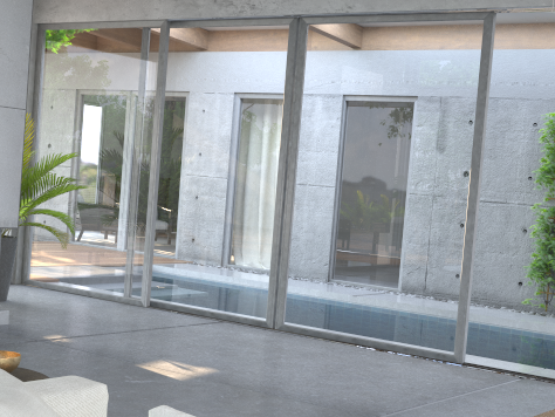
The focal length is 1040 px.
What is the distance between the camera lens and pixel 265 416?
577cm

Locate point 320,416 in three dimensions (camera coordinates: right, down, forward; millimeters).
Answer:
(243, 1183, 5873)

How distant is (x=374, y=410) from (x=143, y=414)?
141 cm

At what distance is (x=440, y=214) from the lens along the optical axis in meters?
8.22

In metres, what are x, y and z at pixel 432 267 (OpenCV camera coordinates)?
(1.24, 0.47, 8.25)

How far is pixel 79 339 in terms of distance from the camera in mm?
7836

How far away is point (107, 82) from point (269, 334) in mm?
3200

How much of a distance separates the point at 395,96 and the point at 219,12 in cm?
195

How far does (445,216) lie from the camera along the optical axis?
8.19 metres

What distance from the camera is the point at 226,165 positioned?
9.51m

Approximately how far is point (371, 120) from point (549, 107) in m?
4.17

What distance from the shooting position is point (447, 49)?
324 inches

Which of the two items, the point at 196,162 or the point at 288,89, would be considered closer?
the point at 288,89

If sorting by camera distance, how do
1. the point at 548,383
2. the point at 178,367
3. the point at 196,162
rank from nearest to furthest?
the point at 178,367
the point at 548,383
the point at 196,162

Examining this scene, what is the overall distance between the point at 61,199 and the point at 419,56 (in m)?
4.23

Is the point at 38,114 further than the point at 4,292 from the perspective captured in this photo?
Yes

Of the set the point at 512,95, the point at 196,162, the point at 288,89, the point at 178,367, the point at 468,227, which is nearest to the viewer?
the point at 178,367

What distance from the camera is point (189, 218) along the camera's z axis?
32.1 feet

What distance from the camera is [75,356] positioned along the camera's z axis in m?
7.11

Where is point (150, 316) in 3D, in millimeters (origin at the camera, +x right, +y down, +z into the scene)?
(-1143, 976, 9325)

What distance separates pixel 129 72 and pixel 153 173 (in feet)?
3.47

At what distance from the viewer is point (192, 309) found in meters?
9.70

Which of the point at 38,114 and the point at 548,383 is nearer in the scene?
the point at 548,383
